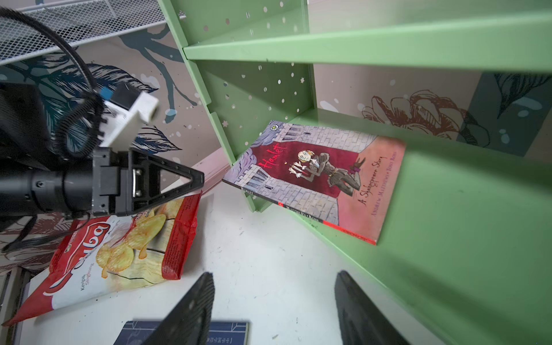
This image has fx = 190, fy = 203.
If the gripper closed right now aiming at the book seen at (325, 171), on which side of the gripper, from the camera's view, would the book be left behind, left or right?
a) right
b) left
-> a) right
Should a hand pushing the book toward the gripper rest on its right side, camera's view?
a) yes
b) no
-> a) yes
